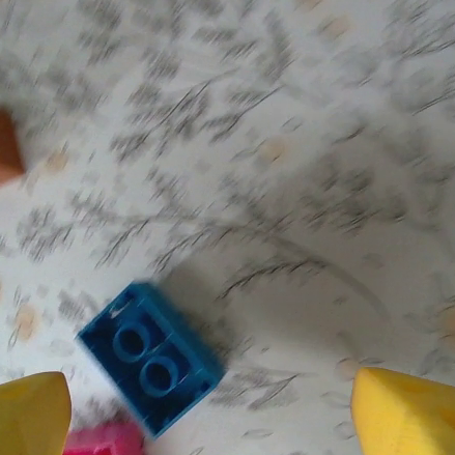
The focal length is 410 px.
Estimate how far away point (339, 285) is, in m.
0.154
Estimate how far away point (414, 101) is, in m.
0.152
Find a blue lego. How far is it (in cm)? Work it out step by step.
Position in the image: (163, 368)
Edges: (109, 306), (192, 405)
Apparent size = √((192 - 109)² + (405 - 306)²) = 129 px
Physical size ≈ 4.7 cm
Depth = focal length · physical size / apparent size = 410 · 4.7 / 129 = 14.9 cm
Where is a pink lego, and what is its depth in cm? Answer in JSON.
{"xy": [103, 454], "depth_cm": 15.1}
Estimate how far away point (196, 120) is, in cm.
17.1
